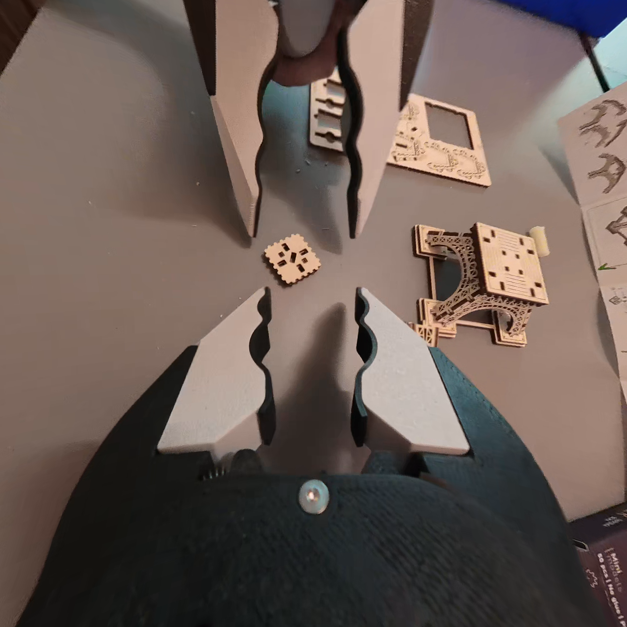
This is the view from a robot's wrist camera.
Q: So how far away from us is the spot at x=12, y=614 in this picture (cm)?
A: 9.7 centimeters
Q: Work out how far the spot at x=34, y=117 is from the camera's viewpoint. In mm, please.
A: 153 millimeters
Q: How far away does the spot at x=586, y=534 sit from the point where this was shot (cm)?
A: 14.8 centimeters
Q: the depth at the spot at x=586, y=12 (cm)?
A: 37.1 centimeters
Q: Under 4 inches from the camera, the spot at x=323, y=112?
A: no
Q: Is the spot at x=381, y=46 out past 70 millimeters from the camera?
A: yes
